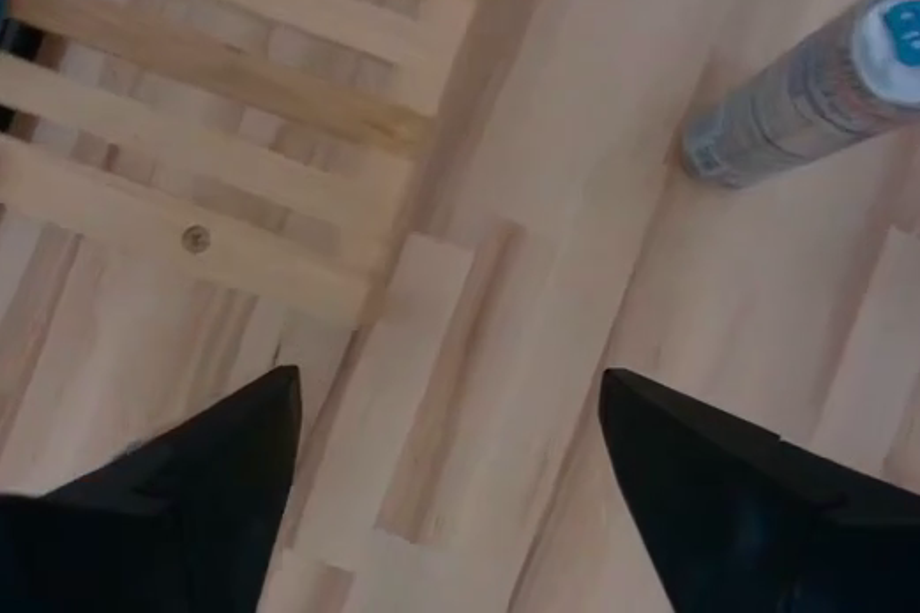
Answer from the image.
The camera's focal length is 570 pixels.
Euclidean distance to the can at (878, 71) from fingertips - 22 cm.
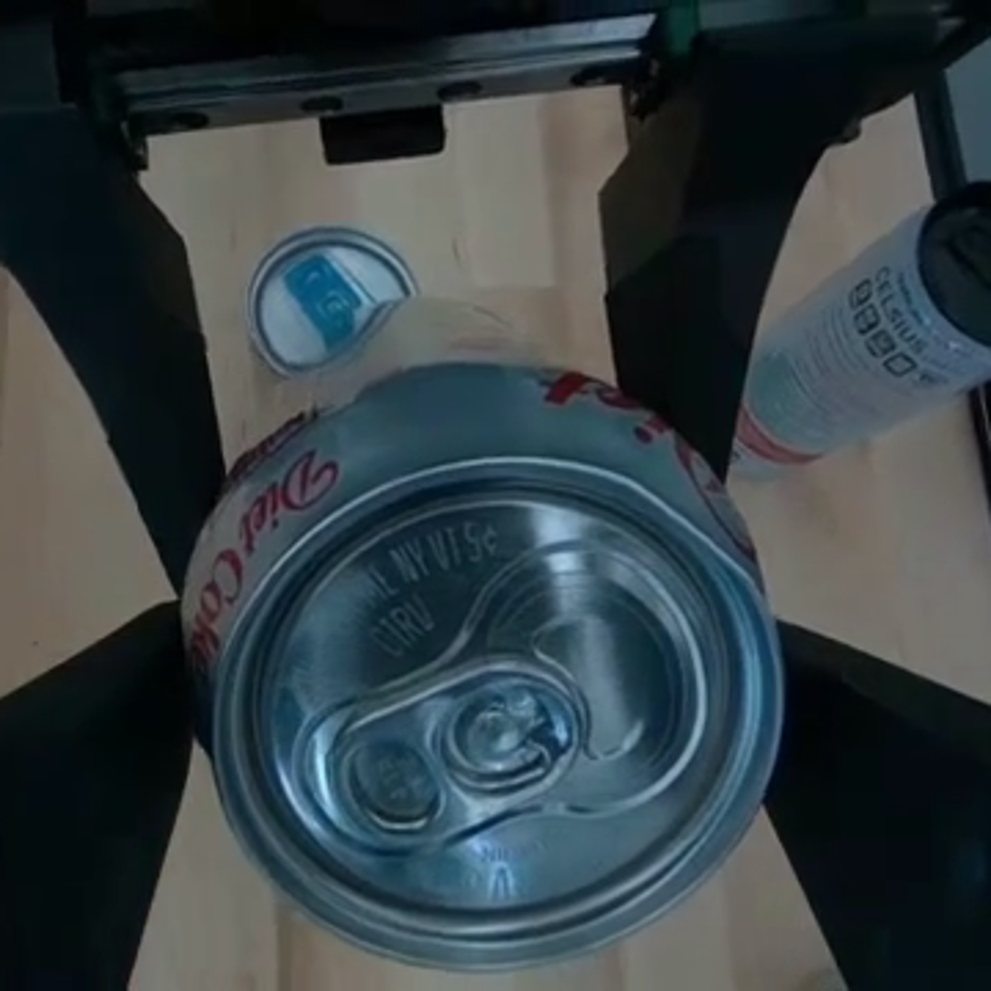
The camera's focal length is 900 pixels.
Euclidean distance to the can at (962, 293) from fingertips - 23 cm.
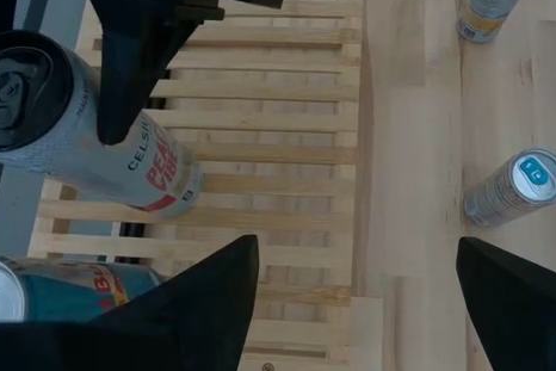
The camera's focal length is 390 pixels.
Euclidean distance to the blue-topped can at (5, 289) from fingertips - 15 cm.
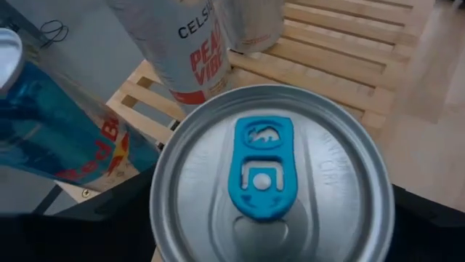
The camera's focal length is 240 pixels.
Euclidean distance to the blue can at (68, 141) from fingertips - 9 cm.
